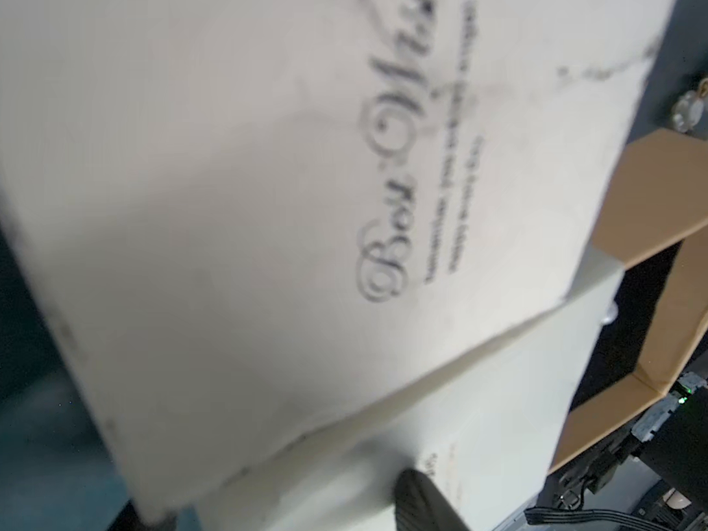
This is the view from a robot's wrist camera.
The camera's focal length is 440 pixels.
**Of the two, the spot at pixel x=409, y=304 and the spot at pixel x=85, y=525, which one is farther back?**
The spot at pixel x=85, y=525 is further.

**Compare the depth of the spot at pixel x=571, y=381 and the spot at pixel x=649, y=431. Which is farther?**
The spot at pixel x=649, y=431, it's more distant.

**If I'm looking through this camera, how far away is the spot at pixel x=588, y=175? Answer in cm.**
6.8 centimeters or so.

